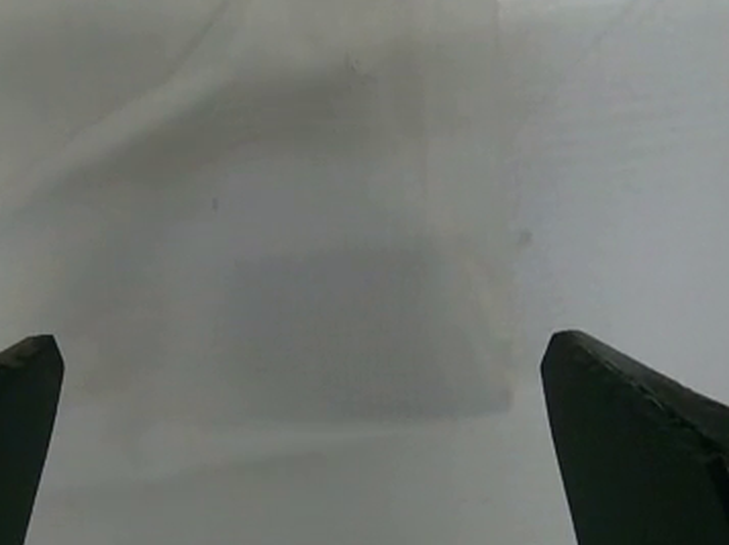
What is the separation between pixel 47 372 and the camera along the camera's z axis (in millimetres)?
141

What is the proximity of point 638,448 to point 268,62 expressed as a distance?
12.8 cm

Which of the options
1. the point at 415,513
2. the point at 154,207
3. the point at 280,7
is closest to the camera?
the point at 280,7

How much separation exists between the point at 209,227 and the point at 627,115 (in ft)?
0.36

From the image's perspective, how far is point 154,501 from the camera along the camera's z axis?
249mm

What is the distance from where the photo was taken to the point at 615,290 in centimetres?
22.0

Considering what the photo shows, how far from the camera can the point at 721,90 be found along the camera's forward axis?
198 millimetres

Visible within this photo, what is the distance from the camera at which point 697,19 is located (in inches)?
7.53

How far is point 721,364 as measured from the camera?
0.23 meters

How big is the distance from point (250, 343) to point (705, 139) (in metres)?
0.13

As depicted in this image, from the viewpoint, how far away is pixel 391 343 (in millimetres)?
226

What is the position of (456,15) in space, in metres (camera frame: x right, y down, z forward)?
(0.022, -0.061, 0.190)

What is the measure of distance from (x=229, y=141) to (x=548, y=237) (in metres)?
0.09

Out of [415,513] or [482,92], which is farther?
[415,513]

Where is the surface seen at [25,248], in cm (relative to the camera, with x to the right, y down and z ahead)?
(-9.3, -0.7, 21.5)

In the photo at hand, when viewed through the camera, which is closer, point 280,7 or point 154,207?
point 280,7

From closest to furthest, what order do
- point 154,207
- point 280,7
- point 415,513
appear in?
point 280,7 → point 154,207 → point 415,513

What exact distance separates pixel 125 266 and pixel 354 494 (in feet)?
0.32

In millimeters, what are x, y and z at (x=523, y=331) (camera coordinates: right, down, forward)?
(43, 16, 225)

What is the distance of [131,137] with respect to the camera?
0.663 ft

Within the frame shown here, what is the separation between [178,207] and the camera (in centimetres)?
21.0

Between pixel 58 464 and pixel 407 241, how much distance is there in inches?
5.07

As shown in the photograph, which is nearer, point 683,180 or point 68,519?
point 683,180
